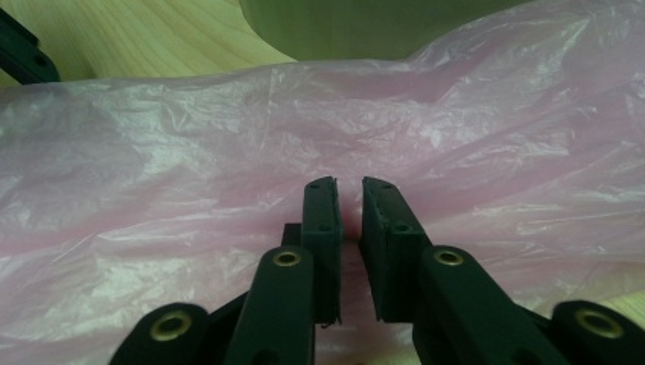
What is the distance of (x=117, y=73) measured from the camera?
155 millimetres

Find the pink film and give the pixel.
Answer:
(228,152)

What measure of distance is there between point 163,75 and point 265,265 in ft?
0.41

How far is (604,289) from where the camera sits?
87 millimetres

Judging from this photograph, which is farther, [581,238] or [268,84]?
[268,84]

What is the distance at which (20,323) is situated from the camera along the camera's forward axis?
8.3 cm

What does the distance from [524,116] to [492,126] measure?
0.55 inches

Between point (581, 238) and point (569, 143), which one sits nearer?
point (581, 238)

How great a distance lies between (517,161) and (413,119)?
0.125 feet

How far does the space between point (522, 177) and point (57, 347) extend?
0.14m

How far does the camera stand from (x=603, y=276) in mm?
88

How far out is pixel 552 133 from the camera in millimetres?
118

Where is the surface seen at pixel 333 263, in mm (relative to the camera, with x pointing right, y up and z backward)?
(3, -18, -75)

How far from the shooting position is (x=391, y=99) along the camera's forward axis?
0.13 m

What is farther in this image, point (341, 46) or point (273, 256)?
point (341, 46)

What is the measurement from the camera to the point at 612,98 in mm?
127

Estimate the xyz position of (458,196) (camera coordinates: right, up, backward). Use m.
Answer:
(0.043, -0.004, -0.103)

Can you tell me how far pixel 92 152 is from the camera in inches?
4.47
